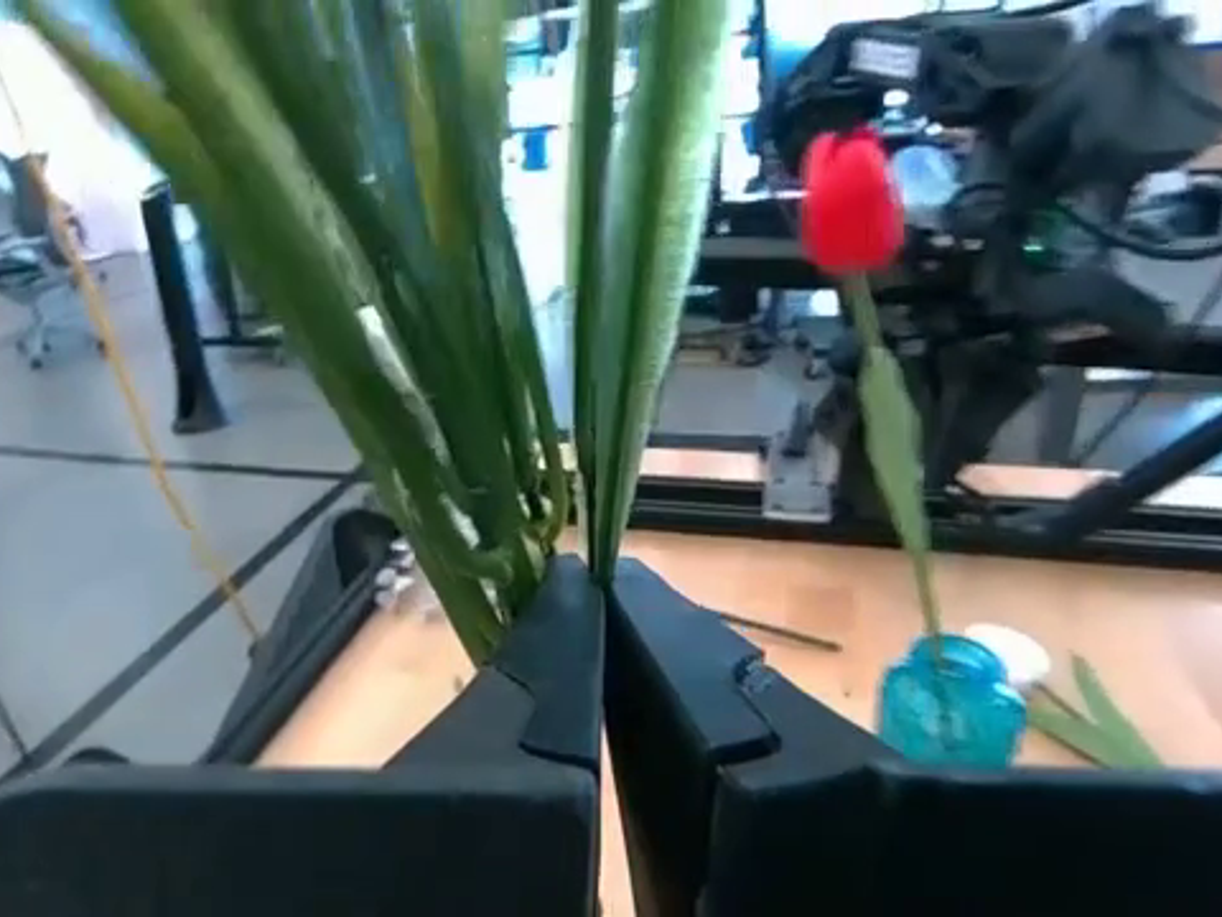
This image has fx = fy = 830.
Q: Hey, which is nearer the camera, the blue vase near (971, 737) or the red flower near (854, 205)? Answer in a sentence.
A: The red flower sits closer.
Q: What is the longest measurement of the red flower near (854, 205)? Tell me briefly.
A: Somewhere around 1.8 inches.
